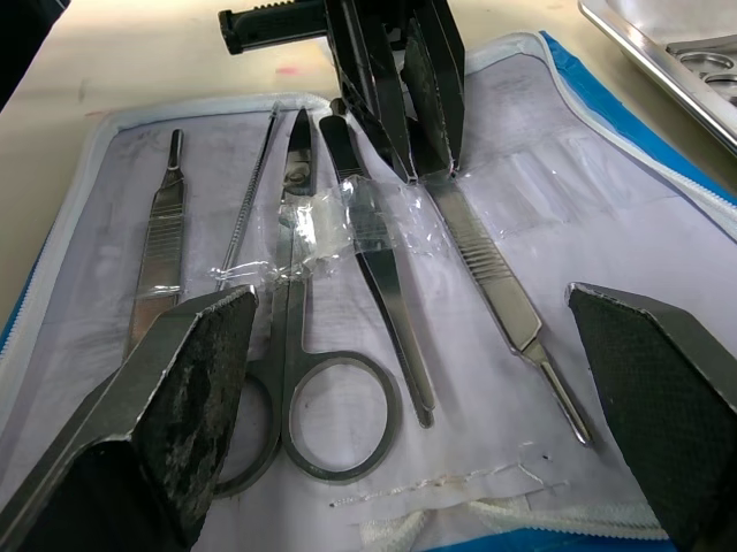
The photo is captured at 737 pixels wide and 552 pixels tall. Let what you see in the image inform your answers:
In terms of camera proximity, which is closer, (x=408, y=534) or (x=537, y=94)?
(x=408, y=534)

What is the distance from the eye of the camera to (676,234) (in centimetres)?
10.4

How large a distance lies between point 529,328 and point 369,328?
0.111 ft

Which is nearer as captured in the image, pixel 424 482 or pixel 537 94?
pixel 424 482

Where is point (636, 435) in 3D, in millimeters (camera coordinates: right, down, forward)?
(45, 27, 74)

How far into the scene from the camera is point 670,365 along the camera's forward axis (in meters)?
0.064

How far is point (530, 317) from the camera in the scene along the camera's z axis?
0.309 feet

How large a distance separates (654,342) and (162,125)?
150 mm

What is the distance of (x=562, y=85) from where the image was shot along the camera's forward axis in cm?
14.5

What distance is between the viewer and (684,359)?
0.061 meters

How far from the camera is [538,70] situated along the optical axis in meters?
0.151

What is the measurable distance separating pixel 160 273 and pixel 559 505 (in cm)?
9.6

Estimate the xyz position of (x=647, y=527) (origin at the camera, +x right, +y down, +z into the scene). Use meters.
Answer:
(0.044, 0.040, 0.069)

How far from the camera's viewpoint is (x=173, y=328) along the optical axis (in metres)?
0.075

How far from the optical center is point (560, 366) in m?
0.089

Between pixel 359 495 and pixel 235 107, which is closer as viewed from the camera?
pixel 359 495

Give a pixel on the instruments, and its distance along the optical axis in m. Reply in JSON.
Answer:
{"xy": [386, 290], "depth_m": 0.102}
